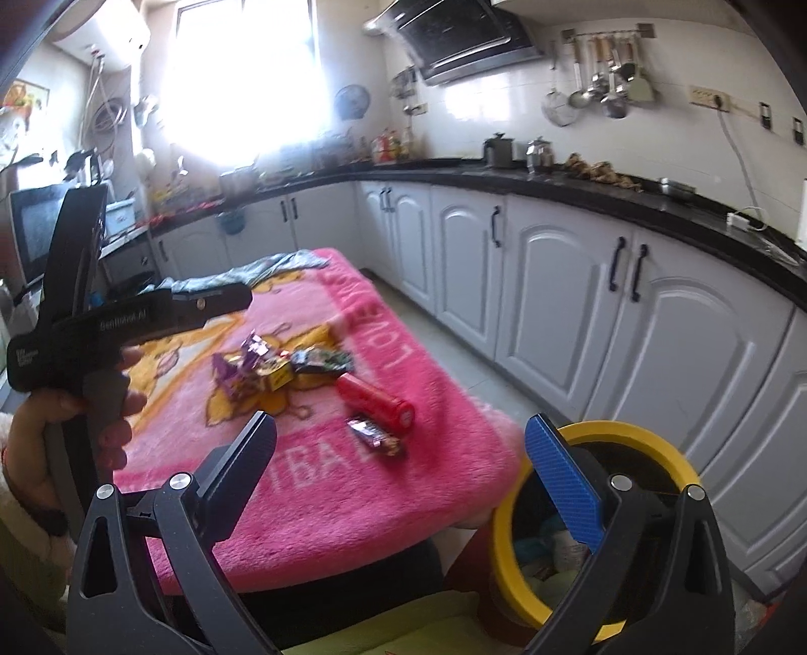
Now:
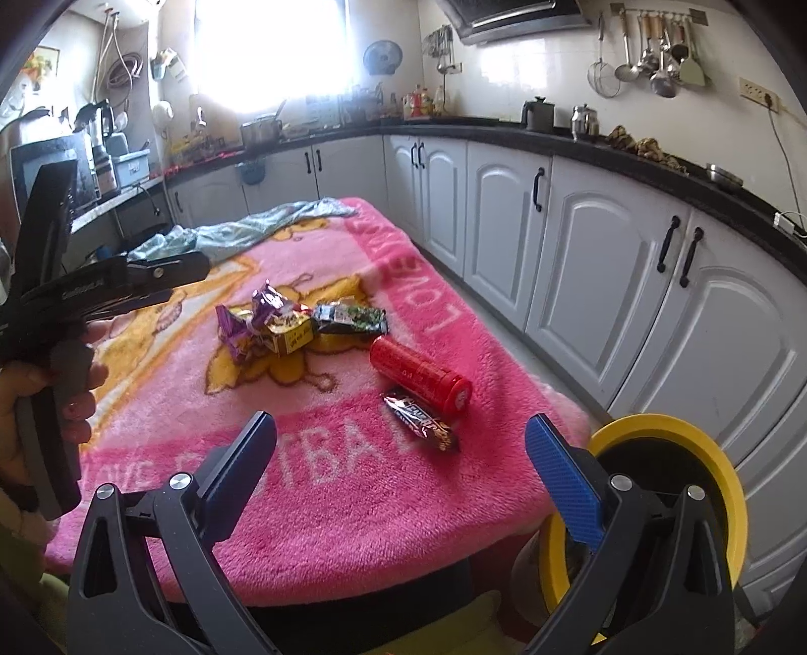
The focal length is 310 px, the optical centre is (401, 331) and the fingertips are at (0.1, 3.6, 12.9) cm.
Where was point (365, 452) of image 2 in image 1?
[335, 462]
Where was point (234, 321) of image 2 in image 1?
[227, 366]
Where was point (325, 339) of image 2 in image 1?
[302, 378]
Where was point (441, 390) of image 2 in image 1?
[390, 411]
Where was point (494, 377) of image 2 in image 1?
[437, 400]
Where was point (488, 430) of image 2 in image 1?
[430, 441]
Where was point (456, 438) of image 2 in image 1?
[404, 447]
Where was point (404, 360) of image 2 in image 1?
[362, 391]
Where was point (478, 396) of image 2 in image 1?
[422, 415]
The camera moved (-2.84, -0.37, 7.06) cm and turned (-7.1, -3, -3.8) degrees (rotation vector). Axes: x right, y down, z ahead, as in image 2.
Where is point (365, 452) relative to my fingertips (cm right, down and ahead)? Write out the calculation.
In image 1: (335, 462)
Lens distortion: too large to triangulate
Depth ≈ 21.5 cm
Right of the camera ≈ -2.7 cm
Down from the camera ≈ 8.9 cm
From the fingertips = (right, down, depth) - fingertips = (-2.7, 8.9, 21.5) - (0.1, 3.6, 12.9) = (-2.8, 5.3, 8.6) cm
Is that point where the fingertips would close? no
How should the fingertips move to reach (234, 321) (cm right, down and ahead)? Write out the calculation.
In image 1: (227, 366)
Lens distortion: too large to triangulate
Depth ≈ 28.1 cm
Right of the camera ≈ -16.9 cm
Down from the camera ≈ -1.0 cm
From the fingertips = (right, down, depth) - fingertips = (-16.9, -1.0, 28.1) - (0.1, 3.6, 12.9) = (-17.0, -4.6, 15.2) cm
Is that point where the fingertips would close? no
